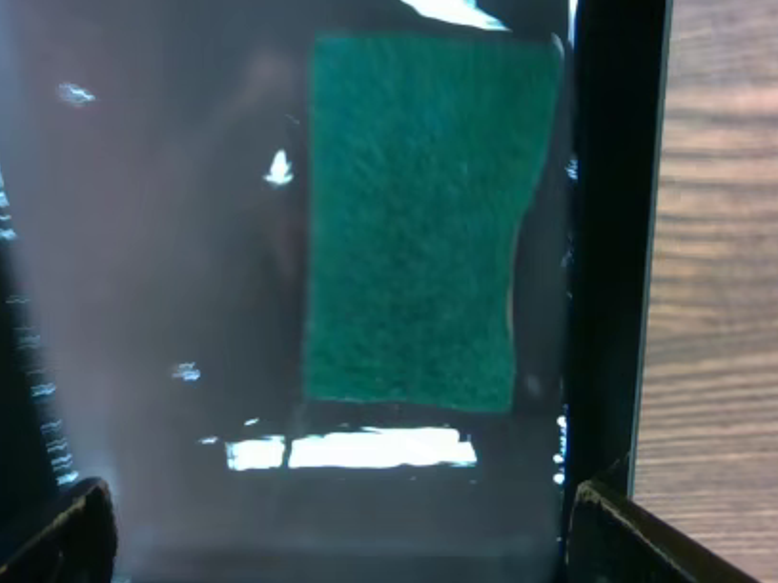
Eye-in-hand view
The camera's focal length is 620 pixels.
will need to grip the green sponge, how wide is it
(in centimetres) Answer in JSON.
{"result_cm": 5.8}
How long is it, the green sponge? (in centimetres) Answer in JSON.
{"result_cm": 10.7}
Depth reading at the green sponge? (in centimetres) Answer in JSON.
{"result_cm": 16.5}
